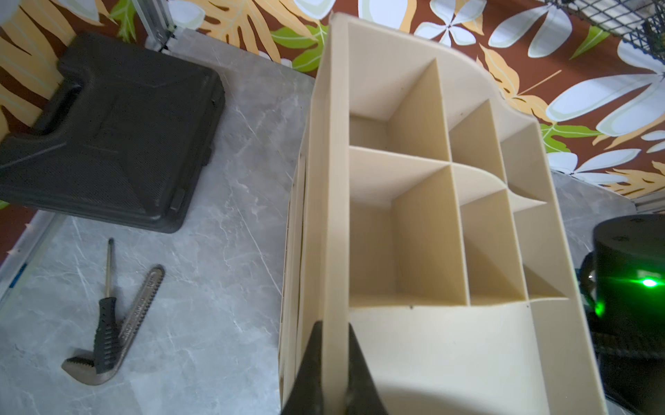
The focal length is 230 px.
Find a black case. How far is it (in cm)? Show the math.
Position in the image: (112, 154)
Edge pixels: (85, 217), (136, 45)
Apparent span = sqrt((136 - 85)^2 + (217 - 45)^2) = 179 px
Physical span ≈ 23.2 cm
Distance = focal length * physical span / apparent span = 230 * 23.2 / 179 = 29.8 cm
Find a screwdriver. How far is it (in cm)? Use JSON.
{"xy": [107, 342], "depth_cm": 25.9}
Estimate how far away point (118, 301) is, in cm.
28.9
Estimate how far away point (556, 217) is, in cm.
15.9
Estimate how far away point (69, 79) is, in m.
0.309
